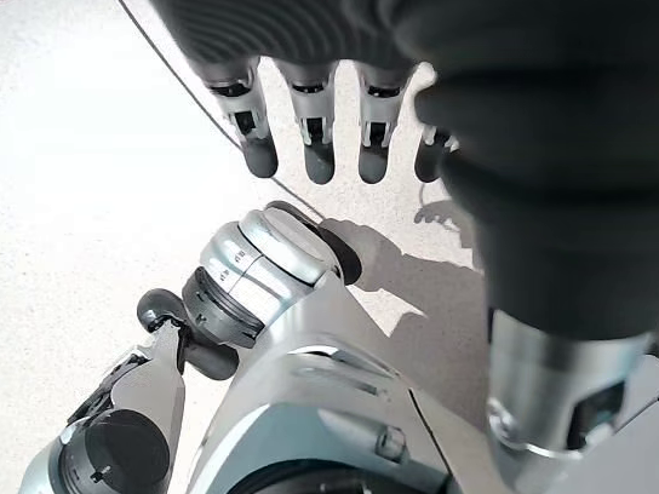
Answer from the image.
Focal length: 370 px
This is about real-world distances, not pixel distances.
Point 439,306 and point 74,92 are 686 millimeters apart.
From where the picture was taken, point 402,148 is about 665 millimeters away.
The camera is separated from point 439,306 by 691 millimeters.
From where the picture was taken, point 16,395 is about 620 millimeters away.
Between point 479,327 and point 58,159, the one closer to the camera is point 58,159.
